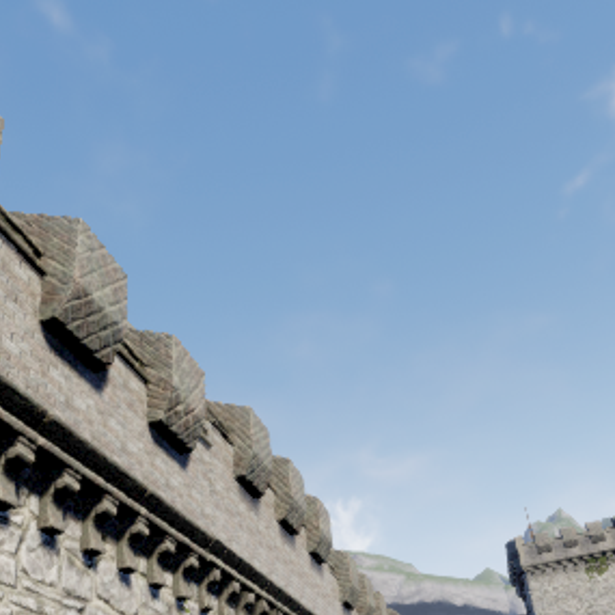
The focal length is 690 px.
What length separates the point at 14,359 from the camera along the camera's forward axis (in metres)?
9.32

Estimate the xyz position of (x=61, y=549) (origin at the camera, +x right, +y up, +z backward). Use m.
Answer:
(-3.43, -3.44, -9.75)

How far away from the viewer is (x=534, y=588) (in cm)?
5817

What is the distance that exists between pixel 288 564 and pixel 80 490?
361 inches

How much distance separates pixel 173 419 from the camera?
12.7 m

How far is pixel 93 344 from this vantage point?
1077 cm

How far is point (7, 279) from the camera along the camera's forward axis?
32.1 feet

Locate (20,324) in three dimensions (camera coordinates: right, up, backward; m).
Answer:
(-3.66, -0.34, -9.71)

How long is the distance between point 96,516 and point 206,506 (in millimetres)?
3676

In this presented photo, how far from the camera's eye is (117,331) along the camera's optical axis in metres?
11.3

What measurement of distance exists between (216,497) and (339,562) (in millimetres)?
11152

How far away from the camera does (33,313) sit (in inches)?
397

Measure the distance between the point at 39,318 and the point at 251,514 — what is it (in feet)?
26.6

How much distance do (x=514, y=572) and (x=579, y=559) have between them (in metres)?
7.83

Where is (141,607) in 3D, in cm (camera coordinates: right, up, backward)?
(-278, -505, -1125)

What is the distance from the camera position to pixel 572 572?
5798cm

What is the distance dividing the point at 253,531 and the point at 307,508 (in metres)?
5.39

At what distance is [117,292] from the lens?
11589 millimetres
